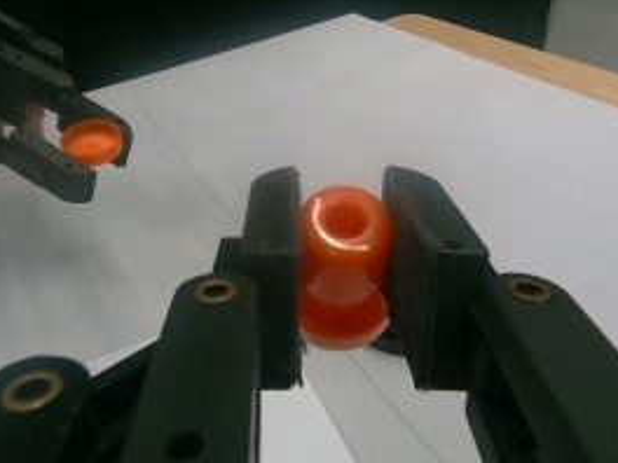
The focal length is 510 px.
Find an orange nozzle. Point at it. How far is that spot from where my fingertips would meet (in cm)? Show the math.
Where the fingertips would meet: pixel (336, 211), depth ≈ 11.2 cm
Orange nozzle: pixel (92, 139), depth ≈ 22.9 cm
Ahead = object depth − fingertip depth = 22.9 − 11.2 = 11.7 cm
Right of the fingertips ≈ -10.1 cm
Down from the fingertips ≈ -2.6 cm
Total distance = √(ahead² + right² + down²) = √(11.7² + (-10.1)² + (-2.6)²) = 15.7 cm
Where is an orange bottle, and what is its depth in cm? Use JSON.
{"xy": [328, 319], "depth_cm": 9.4}
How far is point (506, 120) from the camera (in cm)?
38.9
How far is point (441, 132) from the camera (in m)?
0.384
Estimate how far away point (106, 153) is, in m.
0.226
